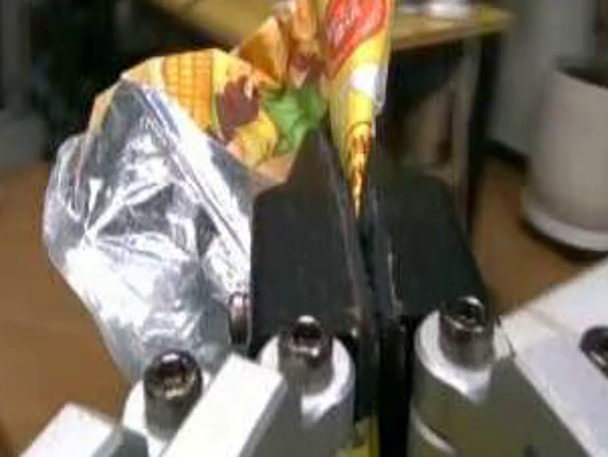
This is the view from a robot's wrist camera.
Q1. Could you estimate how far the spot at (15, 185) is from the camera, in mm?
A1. From where the picture was taken, the spot at (15, 185) is about 2391 mm away.

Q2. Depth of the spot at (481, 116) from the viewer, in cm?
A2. The z-distance from the camera to the spot at (481, 116) is 177.2 cm.

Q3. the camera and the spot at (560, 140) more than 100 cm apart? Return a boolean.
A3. True

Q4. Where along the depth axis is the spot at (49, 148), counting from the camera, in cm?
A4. The estimated depth of the spot at (49, 148) from the camera is 254.4 cm.

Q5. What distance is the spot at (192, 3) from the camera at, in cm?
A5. The range from the camera to the spot at (192, 3) is 153.8 cm.

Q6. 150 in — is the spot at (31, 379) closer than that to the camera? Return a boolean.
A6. True

